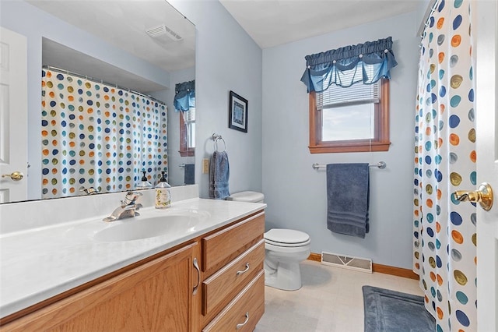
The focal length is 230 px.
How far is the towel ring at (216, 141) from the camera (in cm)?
193.7
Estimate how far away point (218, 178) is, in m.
1.834
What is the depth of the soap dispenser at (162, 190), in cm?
133.3
